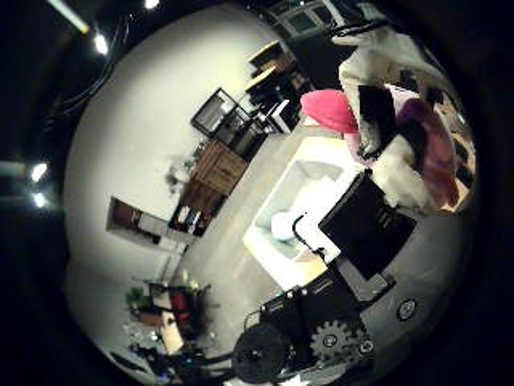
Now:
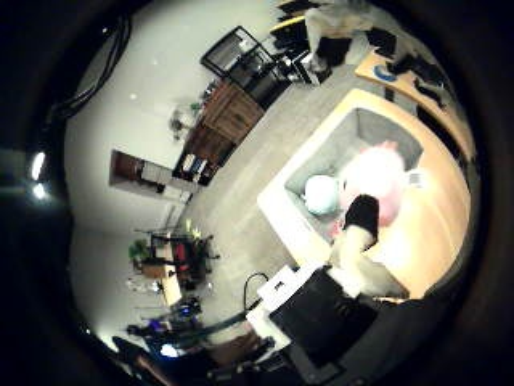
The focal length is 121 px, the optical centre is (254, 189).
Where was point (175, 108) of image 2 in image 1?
[171, 165]
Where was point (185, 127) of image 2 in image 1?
[180, 182]
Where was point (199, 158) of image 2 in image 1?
[193, 210]
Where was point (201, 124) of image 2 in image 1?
[194, 179]
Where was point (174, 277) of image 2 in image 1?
[173, 325]
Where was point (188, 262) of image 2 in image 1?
[188, 311]
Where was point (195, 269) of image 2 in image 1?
[195, 317]
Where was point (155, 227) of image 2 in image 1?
[151, 278]
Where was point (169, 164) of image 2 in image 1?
[165, 216]
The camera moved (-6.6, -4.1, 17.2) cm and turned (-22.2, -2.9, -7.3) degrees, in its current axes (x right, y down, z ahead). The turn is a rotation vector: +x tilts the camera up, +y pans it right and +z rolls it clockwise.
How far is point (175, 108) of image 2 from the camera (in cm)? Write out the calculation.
Match in image 1: (171, 165)
Lens distortion: too large to triangulate
Depth: about 156.3 cm
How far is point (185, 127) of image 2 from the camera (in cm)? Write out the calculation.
Match in image 1: (180, 182)
Lens distortion: too large to triangulate
Depth: about 184.4 cm
